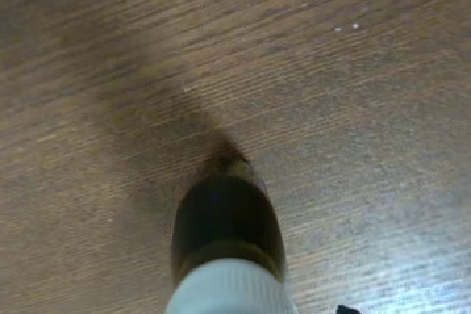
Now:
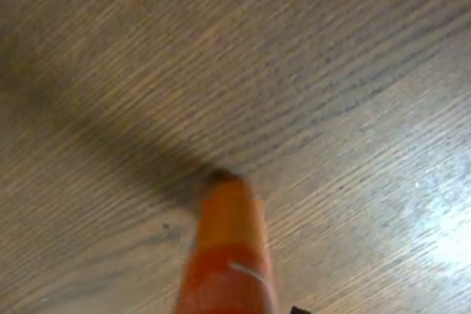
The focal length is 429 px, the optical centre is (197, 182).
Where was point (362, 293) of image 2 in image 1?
out of view
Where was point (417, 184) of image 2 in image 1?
out of view
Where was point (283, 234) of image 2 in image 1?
out of view
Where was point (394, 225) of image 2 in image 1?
out of view
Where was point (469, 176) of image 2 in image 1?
out of view
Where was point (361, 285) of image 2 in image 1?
out of view
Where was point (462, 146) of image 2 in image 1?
out of view
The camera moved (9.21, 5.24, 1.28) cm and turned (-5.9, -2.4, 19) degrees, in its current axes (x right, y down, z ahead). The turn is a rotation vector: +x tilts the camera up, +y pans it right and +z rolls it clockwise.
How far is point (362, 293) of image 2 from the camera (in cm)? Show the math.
Match in image 1: out of view, so can't triangulate
Depth by eye ≈ 21.4 cm
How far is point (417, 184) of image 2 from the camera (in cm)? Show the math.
Match in image 1: out of view, so can't triangulate
Depth by eye ≈ 19.5 cm
